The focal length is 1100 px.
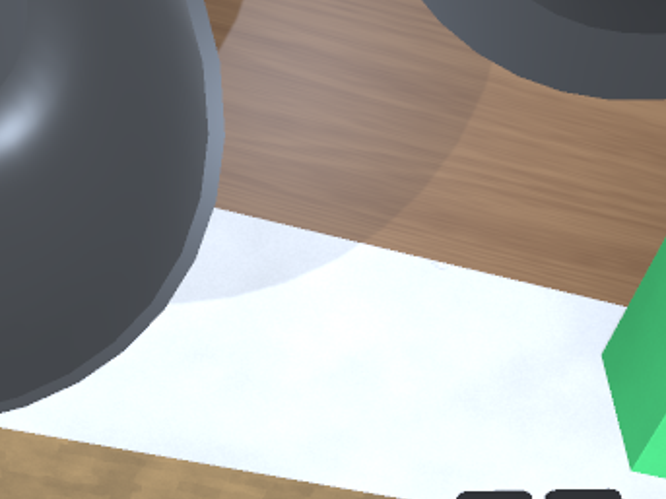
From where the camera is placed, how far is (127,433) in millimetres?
323

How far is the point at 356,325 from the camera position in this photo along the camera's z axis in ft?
0.974

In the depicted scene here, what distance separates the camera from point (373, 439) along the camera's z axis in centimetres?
32.1

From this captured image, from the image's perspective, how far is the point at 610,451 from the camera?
32.1cm

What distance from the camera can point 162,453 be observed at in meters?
0.327

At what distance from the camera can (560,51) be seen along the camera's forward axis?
0.197m

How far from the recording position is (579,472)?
0.326m

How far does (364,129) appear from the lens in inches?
10.32

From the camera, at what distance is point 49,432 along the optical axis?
0.323 meters
